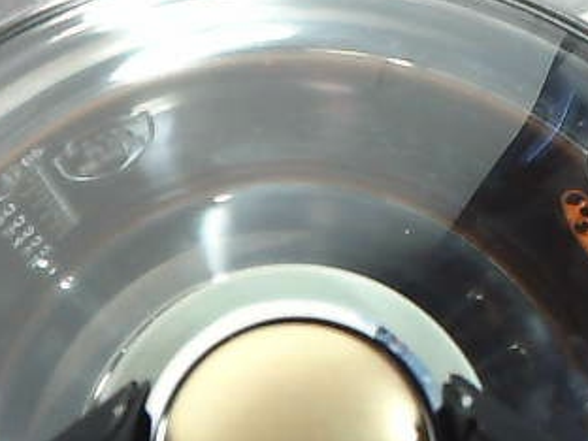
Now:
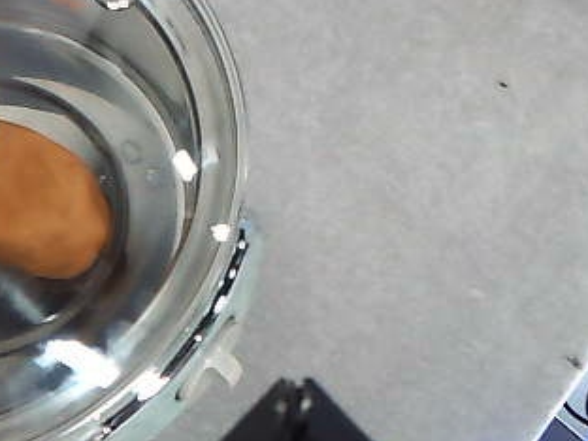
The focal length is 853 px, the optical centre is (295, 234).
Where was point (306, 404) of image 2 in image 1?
on the gripper
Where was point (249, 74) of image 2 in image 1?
out of view
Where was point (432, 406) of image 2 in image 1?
out of view
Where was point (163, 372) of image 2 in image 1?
out of view
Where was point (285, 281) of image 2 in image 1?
out of view
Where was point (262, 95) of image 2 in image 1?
out of view
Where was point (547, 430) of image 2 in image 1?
out of view
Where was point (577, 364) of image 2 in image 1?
out of view
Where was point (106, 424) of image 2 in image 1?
out of view
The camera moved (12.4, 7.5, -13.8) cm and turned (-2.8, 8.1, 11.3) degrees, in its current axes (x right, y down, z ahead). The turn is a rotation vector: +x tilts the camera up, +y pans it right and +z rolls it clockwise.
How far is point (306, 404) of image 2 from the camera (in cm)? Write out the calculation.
In image 1: it moves with the camera, so can't triangulate
Estimated depth: about 12.0 cm
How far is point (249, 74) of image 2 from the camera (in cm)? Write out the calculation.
In image 1: out of view, so can't triangulate
Estimated depth: about 49.1 cm
